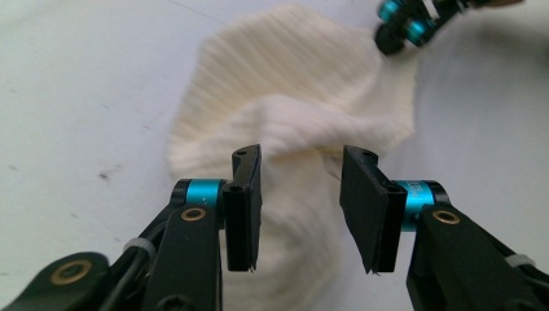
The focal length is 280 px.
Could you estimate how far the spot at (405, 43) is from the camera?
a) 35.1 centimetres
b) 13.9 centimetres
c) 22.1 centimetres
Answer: c
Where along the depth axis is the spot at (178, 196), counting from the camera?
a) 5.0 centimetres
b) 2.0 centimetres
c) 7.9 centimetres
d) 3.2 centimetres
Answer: c
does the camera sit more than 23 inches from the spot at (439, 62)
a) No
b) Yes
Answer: a
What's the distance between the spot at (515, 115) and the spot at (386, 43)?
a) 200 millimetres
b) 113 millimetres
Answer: b
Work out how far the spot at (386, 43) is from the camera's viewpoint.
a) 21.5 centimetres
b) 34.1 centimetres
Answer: a
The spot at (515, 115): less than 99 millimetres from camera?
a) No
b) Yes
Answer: a
